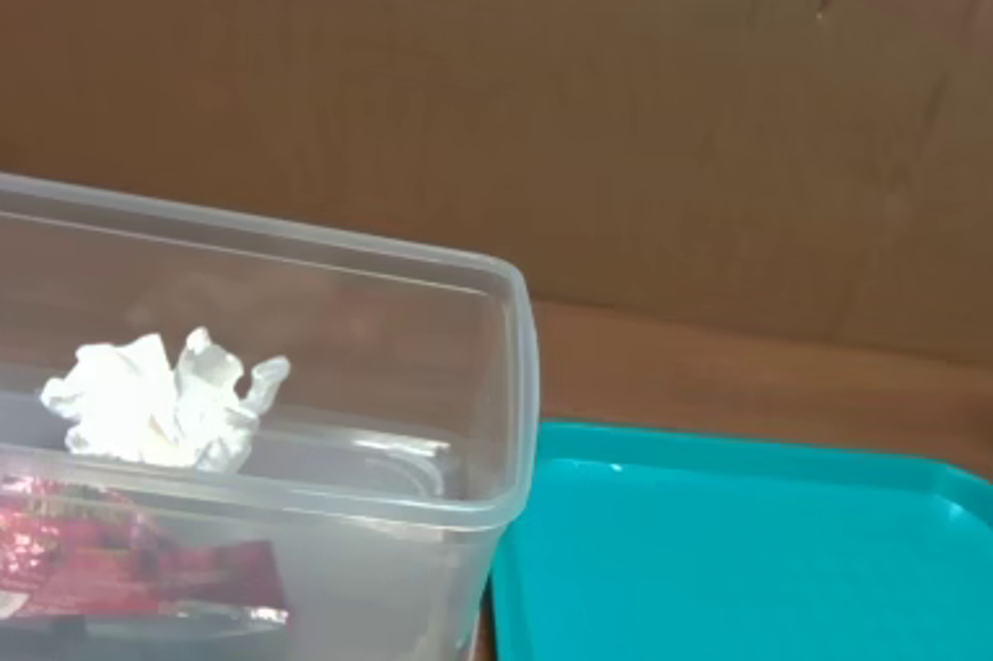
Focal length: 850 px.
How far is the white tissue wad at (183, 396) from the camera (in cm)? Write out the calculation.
Physical span ≈ 9.0 cm
Endpoints: (50, 381), (268, 407)
Span in pixels = √((268 − 50)² + (407 − 381)²) = 220 px
Distance = focal length × physical span ÷ span in pixels = 850 × 9.0 ÷ 220 = 34.8 cm
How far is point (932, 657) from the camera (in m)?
0.360
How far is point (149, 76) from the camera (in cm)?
53.3
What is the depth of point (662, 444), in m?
0.449
